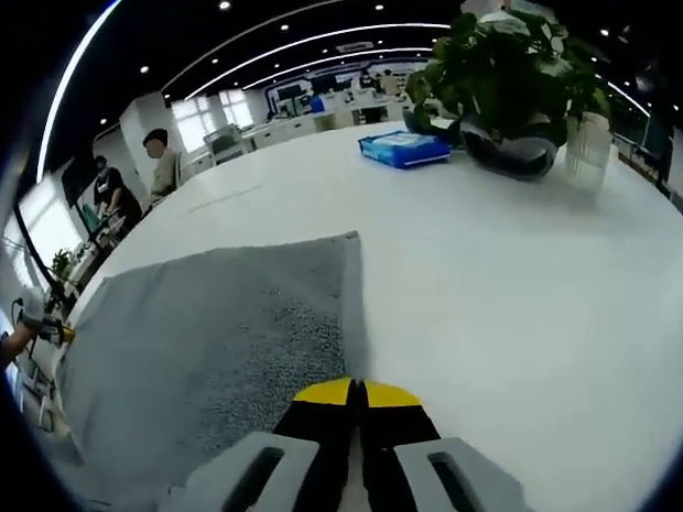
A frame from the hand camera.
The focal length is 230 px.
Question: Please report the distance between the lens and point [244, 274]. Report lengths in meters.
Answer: approx. 0.209 meters

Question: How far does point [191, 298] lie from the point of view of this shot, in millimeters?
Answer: approx. 200 millimeters

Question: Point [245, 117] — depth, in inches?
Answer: approx. 189.4 inches

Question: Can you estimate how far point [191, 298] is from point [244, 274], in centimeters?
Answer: approx. 6.7 centimeters

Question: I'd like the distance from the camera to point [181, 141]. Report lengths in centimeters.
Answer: approx. 347.2 centimeters

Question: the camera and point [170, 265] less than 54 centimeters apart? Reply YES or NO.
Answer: YES

